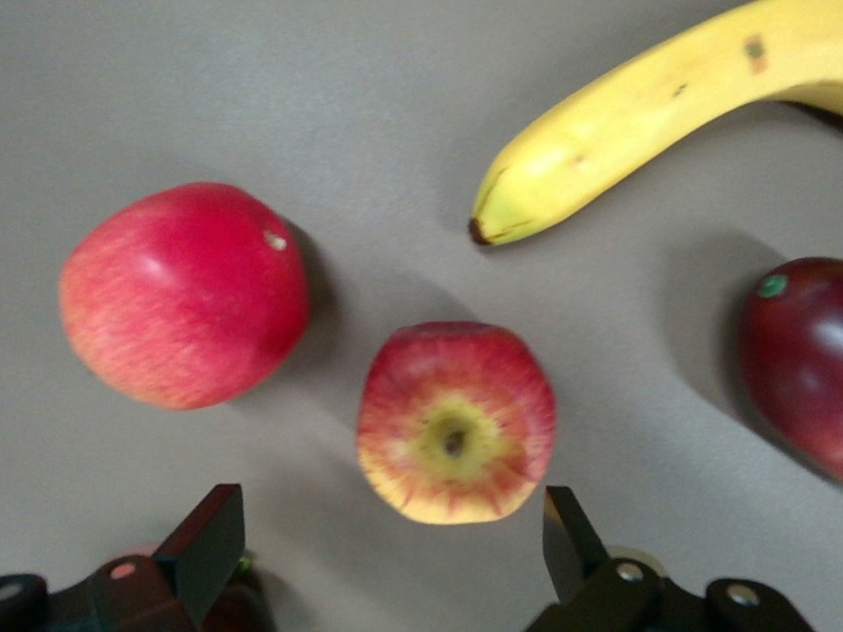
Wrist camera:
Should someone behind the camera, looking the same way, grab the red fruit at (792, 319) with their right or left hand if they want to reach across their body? left
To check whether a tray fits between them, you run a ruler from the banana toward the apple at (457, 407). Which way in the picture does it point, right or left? left
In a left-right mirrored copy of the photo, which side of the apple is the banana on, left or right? left
